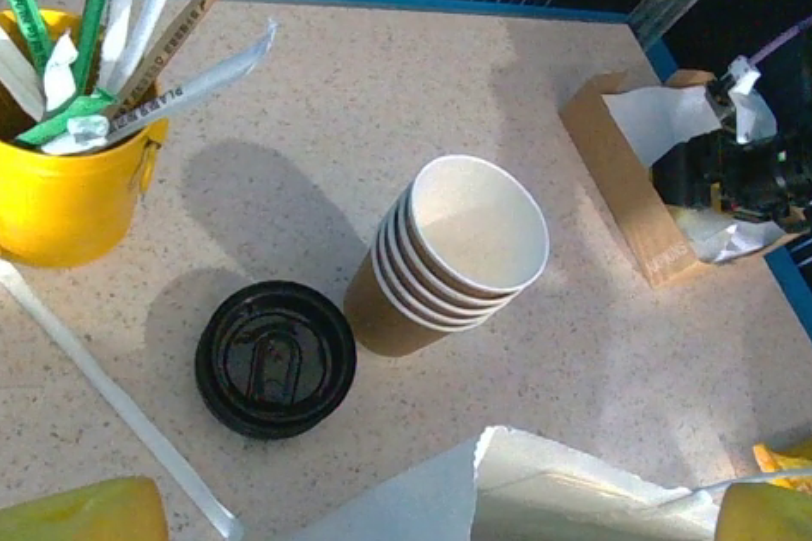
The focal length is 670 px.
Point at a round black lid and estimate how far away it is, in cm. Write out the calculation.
Pixel: (275, 351)
Endpoints: (196, 360), (354, 360)
Apparent size = 354 - 196 = 158 px
True size ≈ 9.1 cm
Distance = focal length × true size / apparent size = 670 × 9.1 / 158 = 38.6 cm
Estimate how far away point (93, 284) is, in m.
0.401
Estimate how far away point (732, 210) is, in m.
0.582
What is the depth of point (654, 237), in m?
0.618
